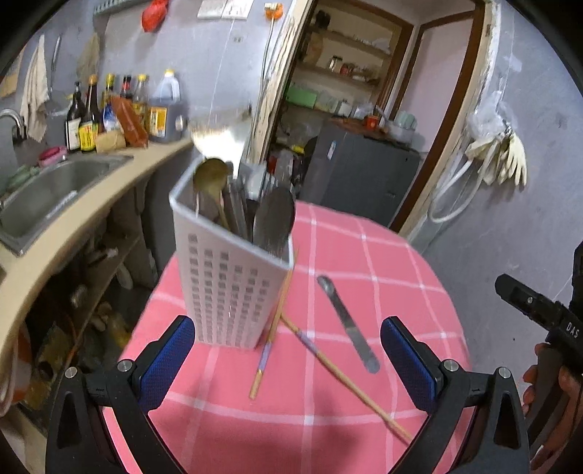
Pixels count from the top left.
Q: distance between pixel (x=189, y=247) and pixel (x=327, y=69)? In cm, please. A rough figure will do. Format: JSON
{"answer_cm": 203}
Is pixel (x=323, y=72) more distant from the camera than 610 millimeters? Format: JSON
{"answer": true}
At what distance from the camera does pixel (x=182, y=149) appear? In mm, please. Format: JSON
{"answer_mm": 594}
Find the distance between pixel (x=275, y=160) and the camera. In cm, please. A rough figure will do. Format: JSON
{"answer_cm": 154}
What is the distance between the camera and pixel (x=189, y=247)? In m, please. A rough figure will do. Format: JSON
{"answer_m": 0.12}
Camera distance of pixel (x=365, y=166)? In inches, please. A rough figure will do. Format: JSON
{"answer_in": 42}
